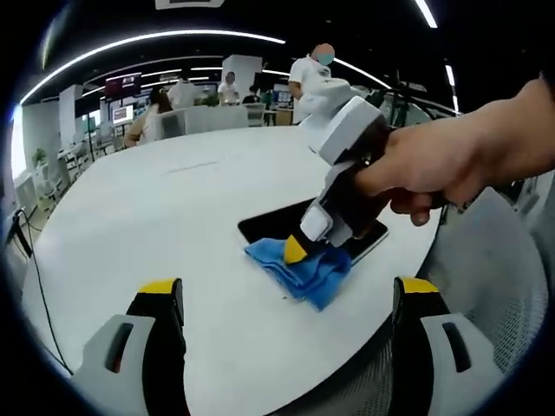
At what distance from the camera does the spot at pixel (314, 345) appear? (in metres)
0.150 metres from the camera.
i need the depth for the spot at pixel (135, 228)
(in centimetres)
Looks like 27.7 centimetres.
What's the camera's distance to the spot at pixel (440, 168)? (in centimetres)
Around 8.4 centimetres.
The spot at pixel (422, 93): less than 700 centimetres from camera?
yes
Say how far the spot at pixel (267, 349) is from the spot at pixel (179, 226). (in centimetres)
~25.5 centimetres
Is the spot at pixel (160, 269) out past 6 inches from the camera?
yes
